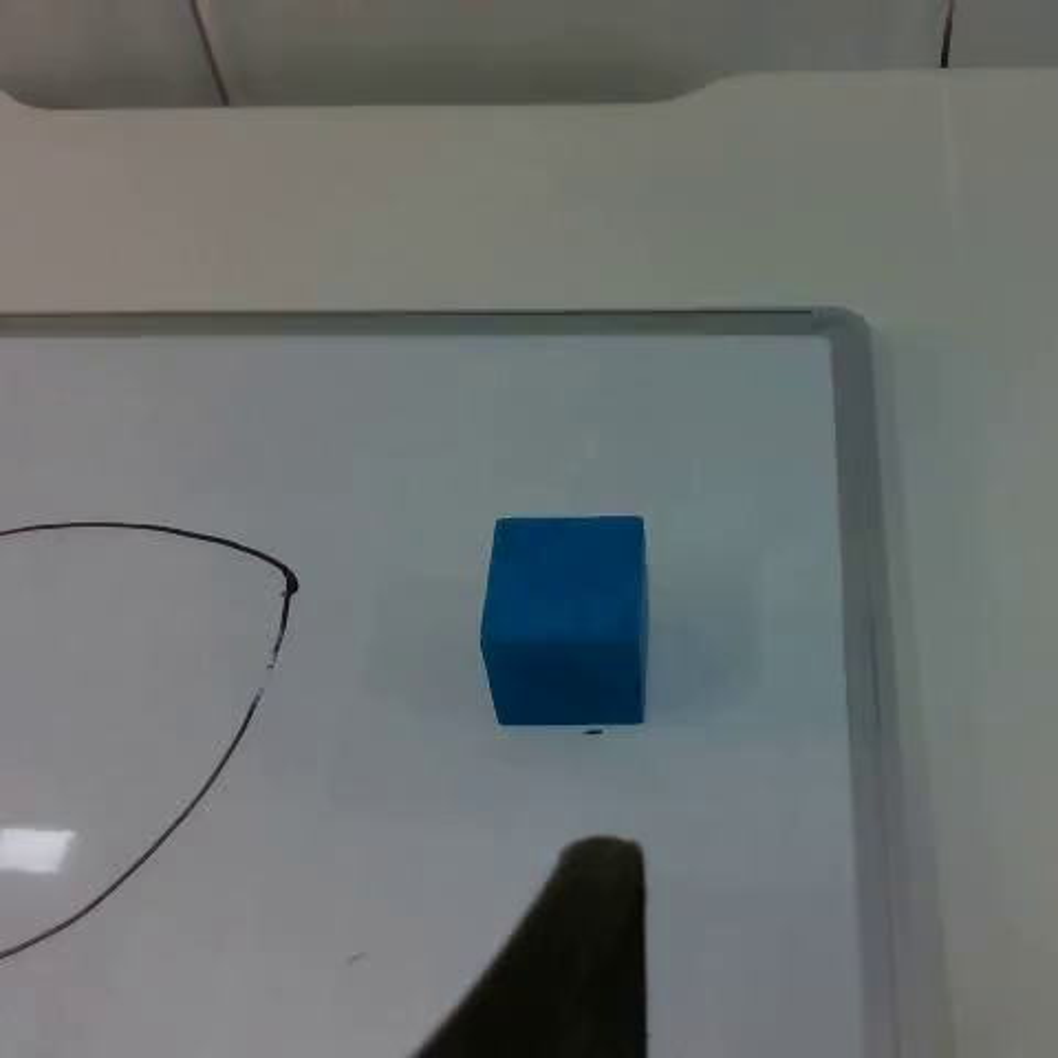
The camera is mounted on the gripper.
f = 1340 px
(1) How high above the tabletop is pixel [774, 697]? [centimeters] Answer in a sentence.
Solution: Relative to the tabletop, the height of pixel [774, 697] is 0cm.
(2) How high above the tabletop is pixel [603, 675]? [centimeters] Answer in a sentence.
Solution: Relative to the tabletop, the height of pixel [603, 675] is 3cm.
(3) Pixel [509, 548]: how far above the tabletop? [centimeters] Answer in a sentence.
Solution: Measured up from the tabletop, pixel [509, 548] is at 6cm.
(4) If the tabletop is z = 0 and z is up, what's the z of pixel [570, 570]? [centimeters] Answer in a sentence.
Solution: Measured up from the tabletop, pixel [570, 570] is at 6cm.
